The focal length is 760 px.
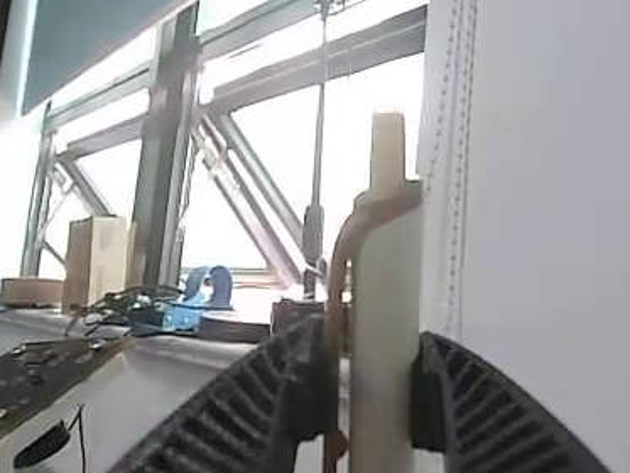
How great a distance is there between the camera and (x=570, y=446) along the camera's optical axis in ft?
0.306

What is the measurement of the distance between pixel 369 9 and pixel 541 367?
0.627m

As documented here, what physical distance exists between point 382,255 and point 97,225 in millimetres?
1574

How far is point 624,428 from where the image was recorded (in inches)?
21.32

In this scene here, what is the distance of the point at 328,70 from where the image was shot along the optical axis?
3.669 ft

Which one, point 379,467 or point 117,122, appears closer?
point 379,467

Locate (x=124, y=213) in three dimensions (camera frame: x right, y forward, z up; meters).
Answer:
(-0.400, 1.689, 0.051)

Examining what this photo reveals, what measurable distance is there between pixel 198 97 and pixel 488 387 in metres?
1.428

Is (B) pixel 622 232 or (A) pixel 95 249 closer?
(B) pixel 622 232

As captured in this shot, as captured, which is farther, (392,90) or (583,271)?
(392,90)

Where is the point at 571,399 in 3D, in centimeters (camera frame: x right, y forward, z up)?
(19.9, 58.3, -12.8)

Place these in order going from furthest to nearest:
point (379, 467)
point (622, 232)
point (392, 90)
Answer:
point (392, 90) > point (622, 232) > point (379, 467)

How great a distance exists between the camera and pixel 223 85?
140.3cm

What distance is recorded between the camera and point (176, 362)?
1.150m

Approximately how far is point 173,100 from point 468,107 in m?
0.964

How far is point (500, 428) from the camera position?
0.099m

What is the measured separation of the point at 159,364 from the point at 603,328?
2.604ft

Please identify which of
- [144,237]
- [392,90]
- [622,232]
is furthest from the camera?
[144,237]

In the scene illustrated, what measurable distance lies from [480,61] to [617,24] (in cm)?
15.2

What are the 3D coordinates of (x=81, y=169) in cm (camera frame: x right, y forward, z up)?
(-57.6, 200.2, 17.0)

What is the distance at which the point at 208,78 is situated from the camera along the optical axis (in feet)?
4.767

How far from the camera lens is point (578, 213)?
1.964 feet

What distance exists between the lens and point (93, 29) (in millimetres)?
1634
